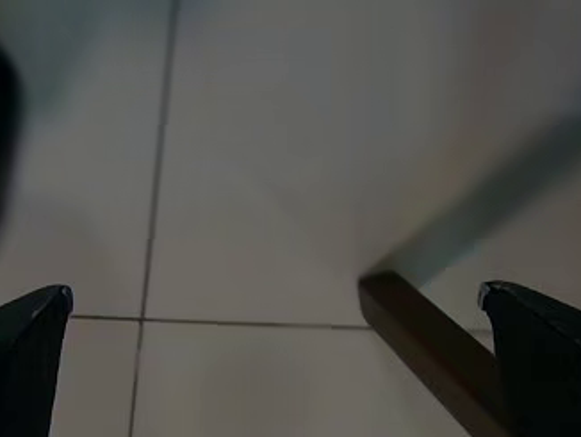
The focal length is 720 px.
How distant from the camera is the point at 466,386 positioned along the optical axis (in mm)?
547

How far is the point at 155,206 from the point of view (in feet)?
2.042

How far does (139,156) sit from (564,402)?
0.545 metres

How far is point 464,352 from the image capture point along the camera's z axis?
23.50 inches

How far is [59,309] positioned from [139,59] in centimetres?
50.9

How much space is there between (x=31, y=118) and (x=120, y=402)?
276mm

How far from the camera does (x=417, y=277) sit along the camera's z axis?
2.381 ft

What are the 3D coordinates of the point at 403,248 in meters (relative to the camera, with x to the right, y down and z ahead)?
(0.107, 0.028, 0.714)

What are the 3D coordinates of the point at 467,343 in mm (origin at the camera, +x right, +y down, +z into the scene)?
(143, 101, 608)

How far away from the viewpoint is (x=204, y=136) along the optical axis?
2.040ft

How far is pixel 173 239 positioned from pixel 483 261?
32.6 cm

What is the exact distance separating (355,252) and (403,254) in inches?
2.03

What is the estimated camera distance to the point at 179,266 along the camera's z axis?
0.644 meters

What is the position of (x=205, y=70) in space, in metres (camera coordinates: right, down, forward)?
(-0.073, -0.127, 0.608)

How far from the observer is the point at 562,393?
0.302 ft

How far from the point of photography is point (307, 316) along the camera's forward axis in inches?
27.25

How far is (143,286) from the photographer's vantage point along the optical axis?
25.12 inches
